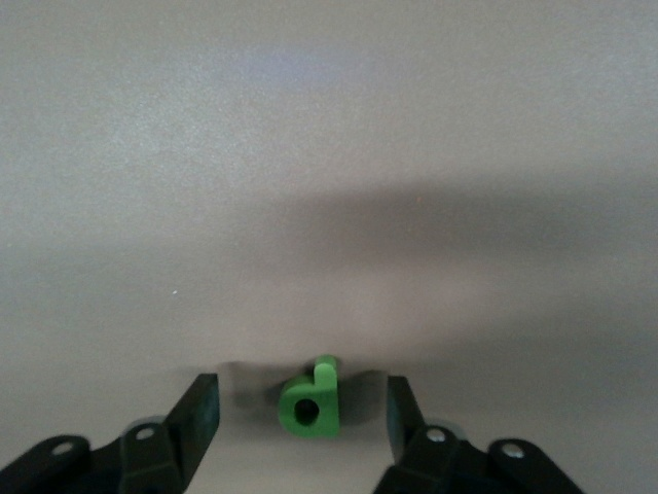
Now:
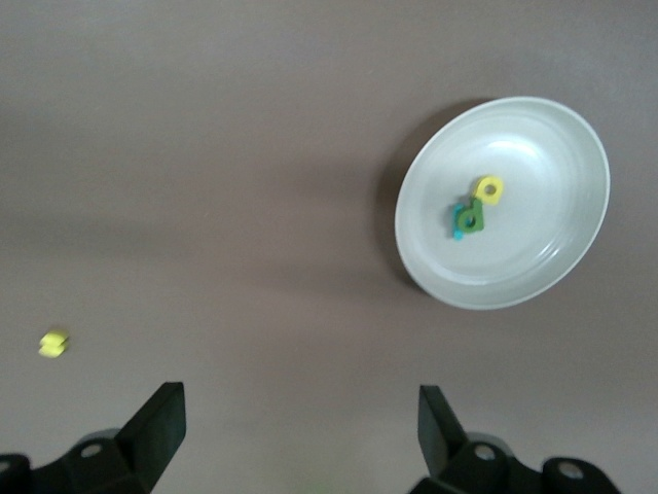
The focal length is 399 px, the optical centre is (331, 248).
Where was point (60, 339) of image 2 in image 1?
out of view
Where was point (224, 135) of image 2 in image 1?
[435, 275]
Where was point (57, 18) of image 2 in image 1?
[77, 147]
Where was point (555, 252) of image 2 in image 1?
out of view
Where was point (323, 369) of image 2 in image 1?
out of view
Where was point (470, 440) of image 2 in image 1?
on the gripper
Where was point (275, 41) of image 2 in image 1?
[512, 40]
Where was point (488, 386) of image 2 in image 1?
out of view
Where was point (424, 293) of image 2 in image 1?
out of view
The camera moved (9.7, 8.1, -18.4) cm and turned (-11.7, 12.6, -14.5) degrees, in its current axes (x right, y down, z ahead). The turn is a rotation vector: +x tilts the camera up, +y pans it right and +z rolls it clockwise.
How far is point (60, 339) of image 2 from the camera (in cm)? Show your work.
Match in image 1: out of view, so can't triangulate
Estimated depth: about 39.3 cm
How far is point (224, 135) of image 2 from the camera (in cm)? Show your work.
Match in image 1: (435, 275)
Lens distortion: small
Corrected for the turn = (435, 275) rotated by (11.7, -12.6, 14.5) degrees = (346, 208)
Disparity in x = 346 - 224 = 122 px
Pixels from centre = 346 - 331 = 15 px
Depth = (focal length * move right - pixels from centre * move ahead) / disparity = (399 * 9.7 - 15 * (-18.4)) / 122 = (3870.3 - (-276)) / 122 = 4146.3 / 122 = 34.0 cm
